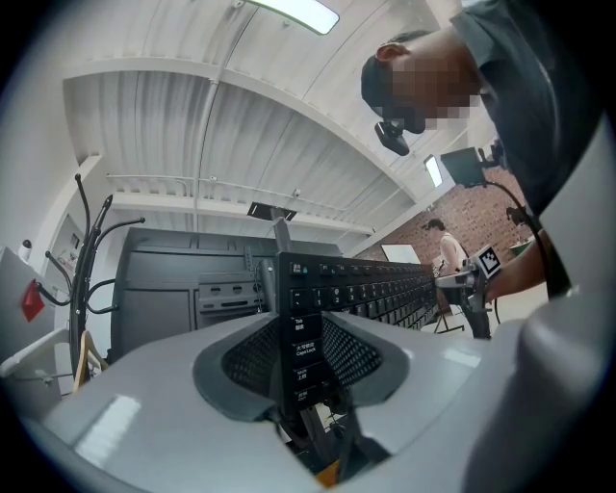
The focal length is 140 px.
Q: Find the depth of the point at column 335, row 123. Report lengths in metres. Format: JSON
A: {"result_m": 1.13}
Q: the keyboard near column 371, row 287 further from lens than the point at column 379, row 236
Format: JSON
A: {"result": false}
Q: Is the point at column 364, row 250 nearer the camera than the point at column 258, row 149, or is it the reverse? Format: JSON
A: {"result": "point at column 258, row 149"}
